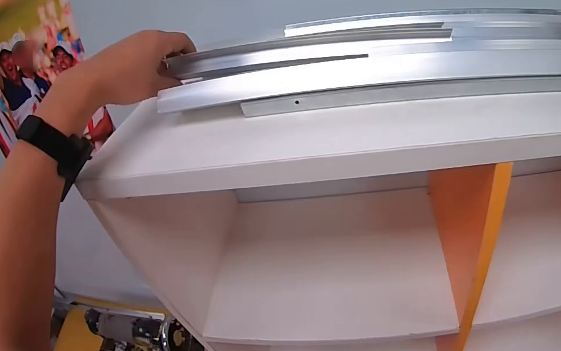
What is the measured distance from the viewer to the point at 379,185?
658 millimetres

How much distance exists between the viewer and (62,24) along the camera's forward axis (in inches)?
21.48

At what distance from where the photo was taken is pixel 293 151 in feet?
0.914

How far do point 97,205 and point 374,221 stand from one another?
1.523 ft

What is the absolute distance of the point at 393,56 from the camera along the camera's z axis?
29.8 centimetres

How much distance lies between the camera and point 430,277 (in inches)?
20.99

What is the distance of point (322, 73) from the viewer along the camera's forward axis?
312mm

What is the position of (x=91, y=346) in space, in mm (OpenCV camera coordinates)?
(-722, 604, 1056)

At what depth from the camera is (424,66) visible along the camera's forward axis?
28.8cm

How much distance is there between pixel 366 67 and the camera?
11.88 inches

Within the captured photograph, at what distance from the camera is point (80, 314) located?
3.870ft

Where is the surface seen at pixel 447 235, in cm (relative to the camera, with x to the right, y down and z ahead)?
(26.6, 10.1, 52.6)

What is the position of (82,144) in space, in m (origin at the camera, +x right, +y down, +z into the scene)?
(-0.187, -0.025, 0.295)
